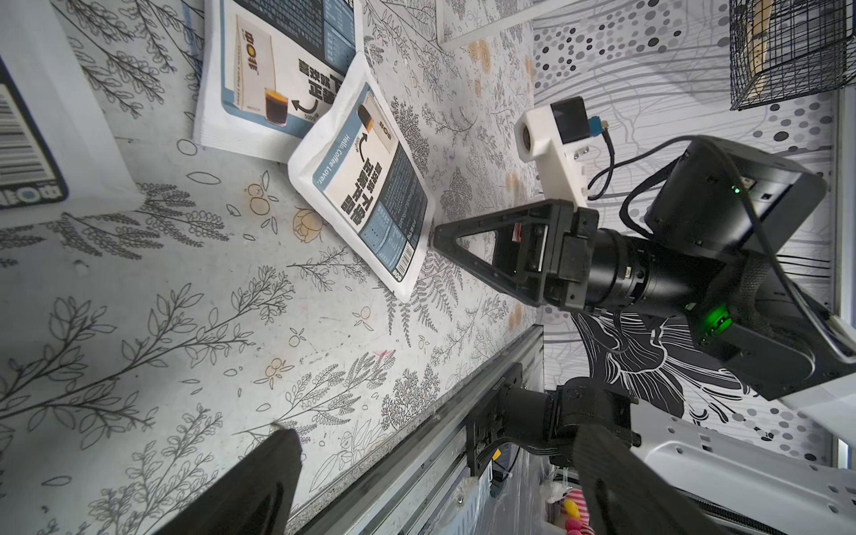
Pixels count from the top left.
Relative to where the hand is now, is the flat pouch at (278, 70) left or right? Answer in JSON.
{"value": "left"}
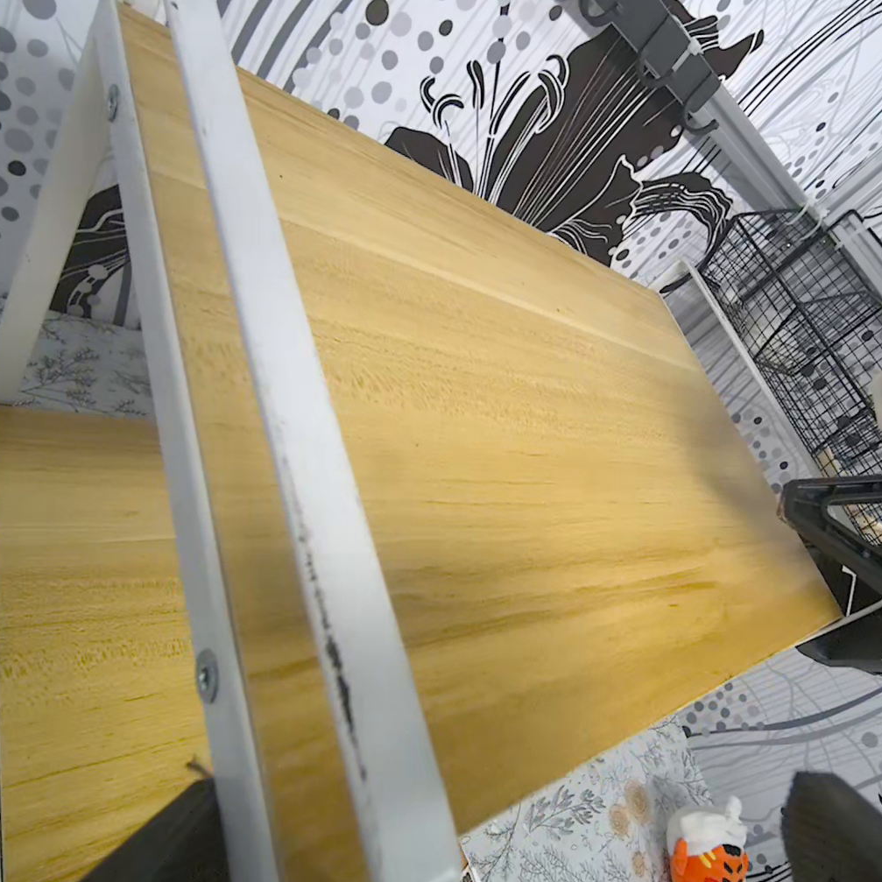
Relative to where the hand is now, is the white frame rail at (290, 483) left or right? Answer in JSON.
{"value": "left"}
